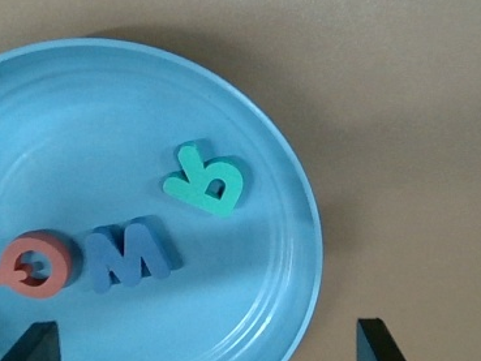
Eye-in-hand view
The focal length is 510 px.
Operator: What offset, measured in the gripper's frame, separates the fingertips from the blue plate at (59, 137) in cm?
Robot: left by 7.3, then up by 5.4, then forward by 7.6
